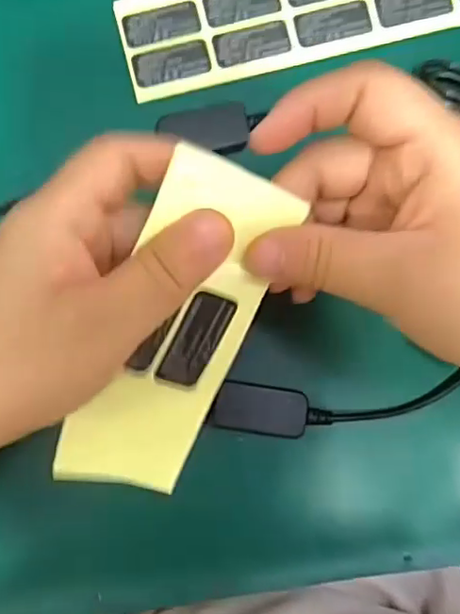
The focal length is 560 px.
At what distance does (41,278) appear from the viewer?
0.150m

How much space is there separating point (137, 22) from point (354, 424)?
0.738ft

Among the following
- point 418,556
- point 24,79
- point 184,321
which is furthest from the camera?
point 24,79

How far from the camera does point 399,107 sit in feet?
0.566

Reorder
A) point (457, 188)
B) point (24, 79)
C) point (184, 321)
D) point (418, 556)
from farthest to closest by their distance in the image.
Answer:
point (24, 79), point (418, 556), point (184, 321), point (457, 188)

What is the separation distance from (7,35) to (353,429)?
2.356ft

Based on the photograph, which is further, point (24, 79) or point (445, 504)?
point (24, 79)

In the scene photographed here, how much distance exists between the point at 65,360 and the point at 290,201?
0.300ft

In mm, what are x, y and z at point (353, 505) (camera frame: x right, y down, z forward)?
(56, 95, 284)

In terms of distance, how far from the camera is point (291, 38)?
0.921 feet

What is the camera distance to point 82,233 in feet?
0.540

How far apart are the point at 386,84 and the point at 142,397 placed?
0.416 feet

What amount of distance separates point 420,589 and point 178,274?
31.2 centimetres

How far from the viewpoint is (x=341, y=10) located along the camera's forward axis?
0.285 meters

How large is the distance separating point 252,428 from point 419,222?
12.8cm

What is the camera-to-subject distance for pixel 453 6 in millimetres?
291

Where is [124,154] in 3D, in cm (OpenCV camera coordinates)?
(-3.4, -4.8, 17.3)

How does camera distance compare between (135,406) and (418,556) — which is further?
(418,556)

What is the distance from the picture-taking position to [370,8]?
286 mm

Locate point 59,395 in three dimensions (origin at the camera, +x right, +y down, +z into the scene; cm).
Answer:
(-5.1, 2.6, 15.9)

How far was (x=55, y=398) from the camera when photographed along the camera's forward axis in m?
0.159

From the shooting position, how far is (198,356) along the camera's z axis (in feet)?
0.665

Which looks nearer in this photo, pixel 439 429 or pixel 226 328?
pixel 226 328
